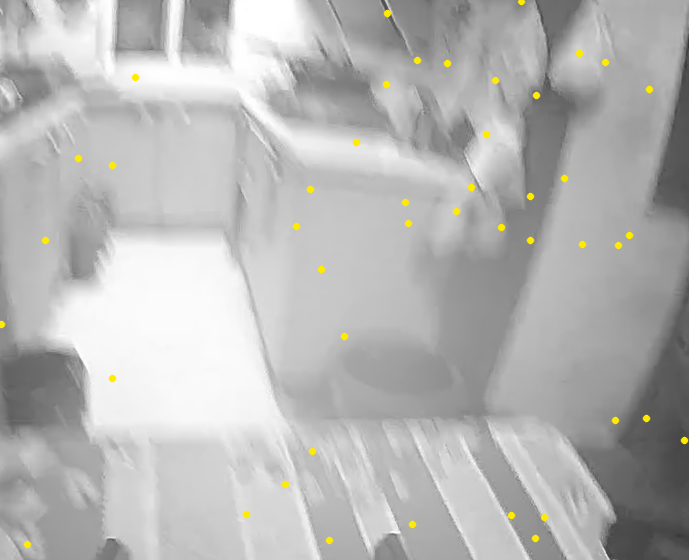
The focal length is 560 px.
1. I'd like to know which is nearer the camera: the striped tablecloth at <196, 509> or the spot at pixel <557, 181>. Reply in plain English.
Closer: the striped tablecloth at <196, 509>
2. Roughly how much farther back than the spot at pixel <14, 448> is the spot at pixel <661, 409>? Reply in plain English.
It's 1.27 meters deeper.
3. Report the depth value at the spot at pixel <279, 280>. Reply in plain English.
Its depth is about 1.76 meters.
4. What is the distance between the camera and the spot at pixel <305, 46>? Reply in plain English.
I'd say 2.44 meters.
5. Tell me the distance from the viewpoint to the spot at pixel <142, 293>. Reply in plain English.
Roughly 2.36 meters.
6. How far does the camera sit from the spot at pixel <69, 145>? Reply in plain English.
I'd say 2.22 meters.
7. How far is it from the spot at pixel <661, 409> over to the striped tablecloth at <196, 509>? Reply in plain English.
Around 1.81 meters.
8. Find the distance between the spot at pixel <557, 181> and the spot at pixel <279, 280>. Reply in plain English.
I'd say 0.89 meters.
